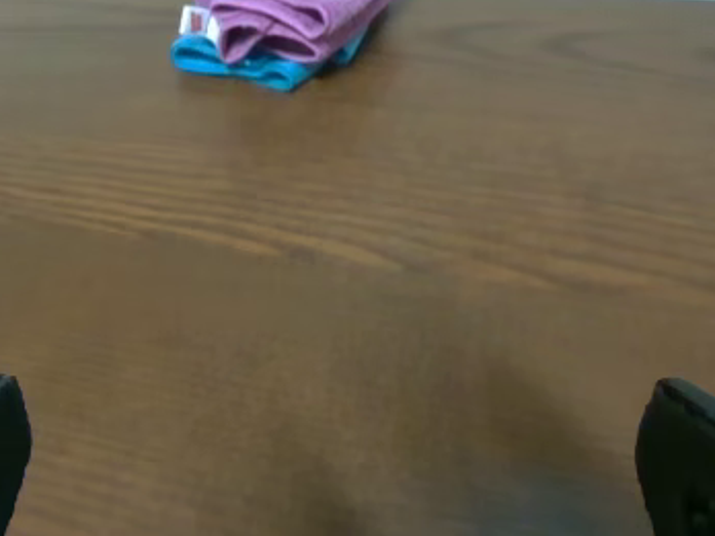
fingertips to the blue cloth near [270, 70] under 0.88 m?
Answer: yes
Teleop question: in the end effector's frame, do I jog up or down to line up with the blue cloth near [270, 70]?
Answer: down
